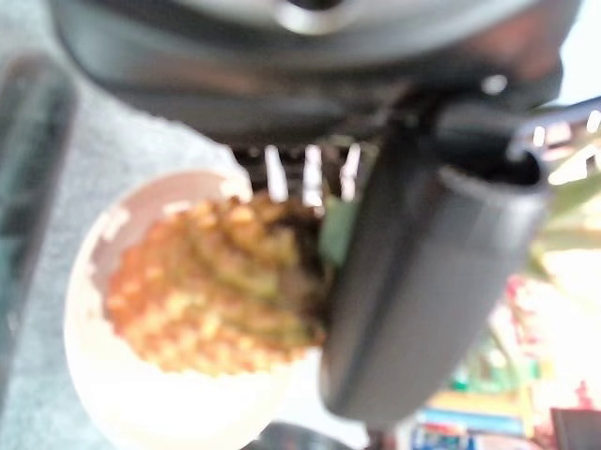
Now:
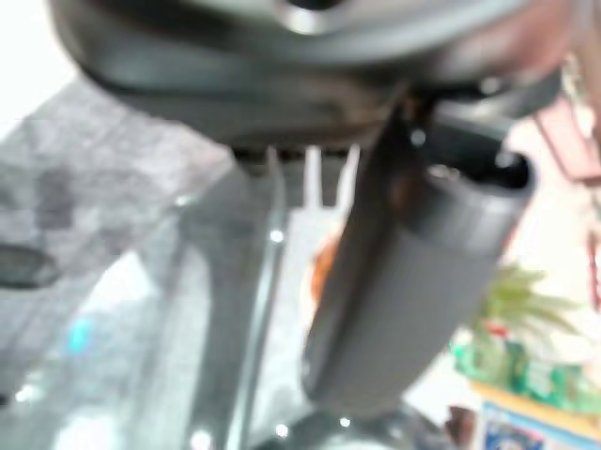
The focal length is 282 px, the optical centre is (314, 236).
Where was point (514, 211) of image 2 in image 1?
on the gripper
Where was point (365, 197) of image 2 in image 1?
on the gripper
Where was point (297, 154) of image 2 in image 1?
on the gripper
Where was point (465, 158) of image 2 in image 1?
on the gripper
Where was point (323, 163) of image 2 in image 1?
moved
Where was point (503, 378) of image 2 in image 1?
hidden
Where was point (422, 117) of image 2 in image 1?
on the gripper
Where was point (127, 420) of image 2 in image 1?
out of view
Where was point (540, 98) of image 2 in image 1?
on the gripper
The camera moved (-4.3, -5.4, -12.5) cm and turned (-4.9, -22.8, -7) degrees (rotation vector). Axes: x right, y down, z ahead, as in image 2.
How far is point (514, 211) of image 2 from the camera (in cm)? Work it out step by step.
Match in image 1: it moves with the camera, so can't triangulate
Depth by eye ≈ 4.8 cm
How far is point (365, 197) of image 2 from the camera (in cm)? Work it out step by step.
Match in image 1: it moves with the camera, so can't triangulate
Depth by eye ≈ 6.0 cm
